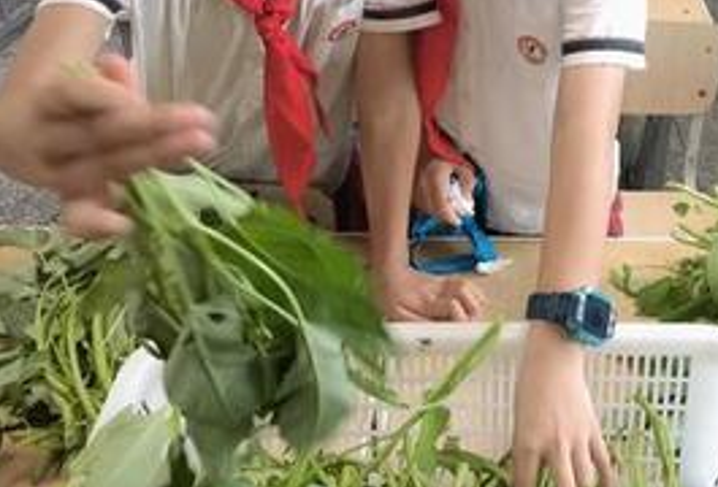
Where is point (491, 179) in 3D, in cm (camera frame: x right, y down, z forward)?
(20, -9, 128)

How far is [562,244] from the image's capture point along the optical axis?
0.91 m

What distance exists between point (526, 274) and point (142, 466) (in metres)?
0.66

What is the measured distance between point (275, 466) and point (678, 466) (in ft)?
1.40

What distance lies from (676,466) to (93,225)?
67cm

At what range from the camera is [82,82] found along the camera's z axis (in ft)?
1.59

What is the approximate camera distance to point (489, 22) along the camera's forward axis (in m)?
1.10

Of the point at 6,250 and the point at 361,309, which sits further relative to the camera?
the point at 6,250

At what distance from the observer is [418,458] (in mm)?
843

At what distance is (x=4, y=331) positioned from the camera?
3.77 ft

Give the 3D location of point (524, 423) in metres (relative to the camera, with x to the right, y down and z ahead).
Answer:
(0.16, 0.17, 0.83)

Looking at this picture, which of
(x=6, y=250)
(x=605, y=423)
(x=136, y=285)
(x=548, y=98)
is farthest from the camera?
(x=6, y=250)

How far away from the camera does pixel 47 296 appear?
114 centimetres

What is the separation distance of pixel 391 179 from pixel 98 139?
0.67 meters

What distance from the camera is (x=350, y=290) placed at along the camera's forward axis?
595 millimetres

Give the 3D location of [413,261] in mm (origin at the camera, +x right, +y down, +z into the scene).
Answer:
(82, 23, 1266)

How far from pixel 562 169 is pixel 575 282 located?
129mm

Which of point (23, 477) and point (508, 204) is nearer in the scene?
point (23, 477)

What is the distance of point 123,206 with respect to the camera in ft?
1.72

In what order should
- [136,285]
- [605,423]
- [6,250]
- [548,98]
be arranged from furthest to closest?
[6,250]
[548,98]
[605,423]
[136,285]

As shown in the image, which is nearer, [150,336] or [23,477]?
[150,336]

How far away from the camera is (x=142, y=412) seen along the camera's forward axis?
0.80 metres

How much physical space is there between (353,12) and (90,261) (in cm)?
45
